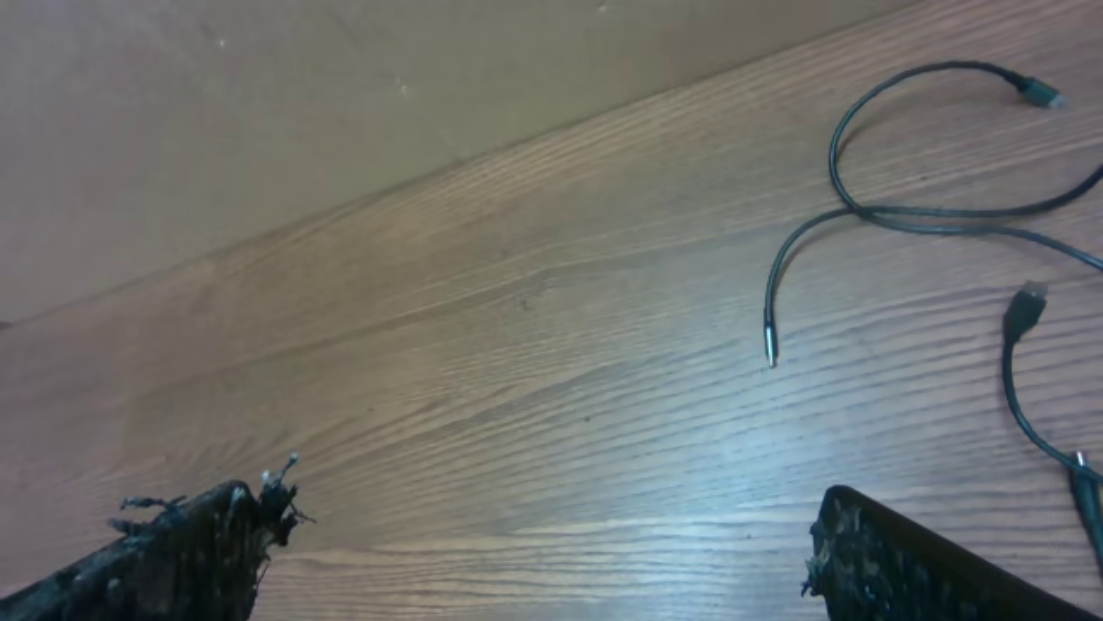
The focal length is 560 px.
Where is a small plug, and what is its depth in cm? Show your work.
Pixel: (1043, 95)
Edge pixels: (1022, 84), (1062, 104)
Apparent span = √((1062 − 1022)² + (104 − 84)²) = 45 px
True span ≈ 3.2 cm
Depth = focal length × true span / apparent span = 560 × 3.2 / 45 = 39.8 cm
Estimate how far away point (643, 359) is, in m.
0.457
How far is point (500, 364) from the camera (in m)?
0.506
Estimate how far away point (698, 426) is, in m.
0.422
